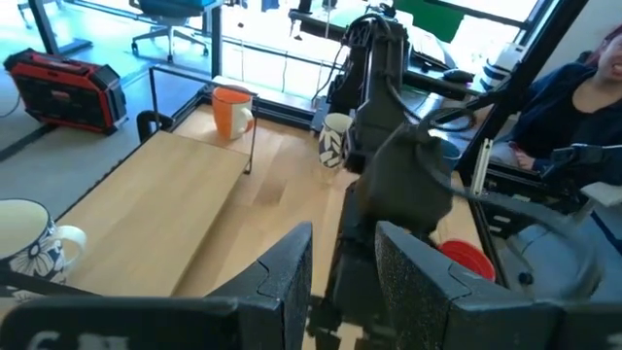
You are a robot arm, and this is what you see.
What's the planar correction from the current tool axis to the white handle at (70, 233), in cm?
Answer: left by 26.3 centimetres, then down by 10.9 centimetres
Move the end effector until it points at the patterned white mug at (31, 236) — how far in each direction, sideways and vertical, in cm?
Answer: left by 28.6 centimetres, then down by 10.2 centimetres
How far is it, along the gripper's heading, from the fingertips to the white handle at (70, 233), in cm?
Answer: ~18.6 centimetres
